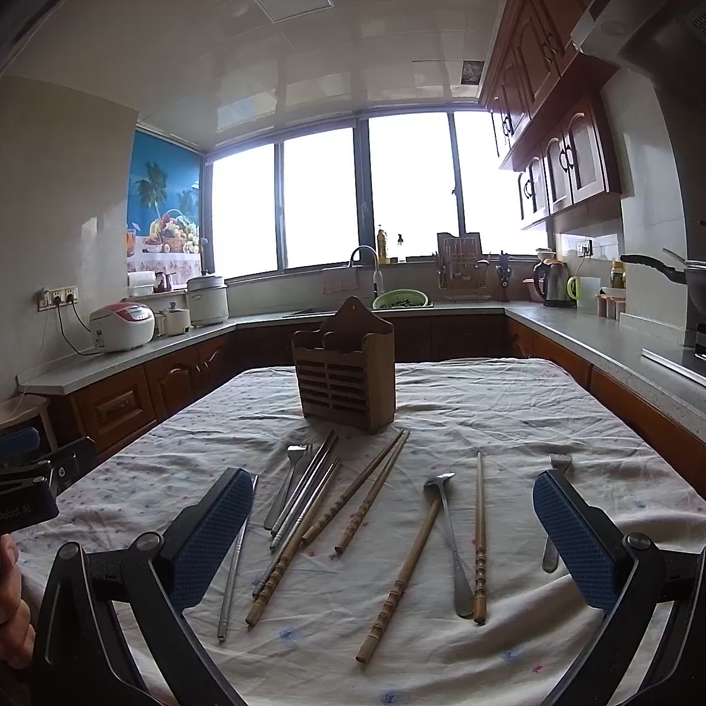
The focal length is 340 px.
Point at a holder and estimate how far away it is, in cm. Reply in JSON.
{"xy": [346, 375], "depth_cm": 45.7}
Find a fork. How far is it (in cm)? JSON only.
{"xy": [286, 484], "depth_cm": 34.0}
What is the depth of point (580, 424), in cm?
41.7
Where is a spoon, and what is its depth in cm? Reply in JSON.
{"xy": [461, 579], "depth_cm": 20.7}
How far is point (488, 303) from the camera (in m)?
1.755
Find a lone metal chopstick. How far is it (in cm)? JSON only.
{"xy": [235, 565], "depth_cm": 22.1}
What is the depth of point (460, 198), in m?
2.060
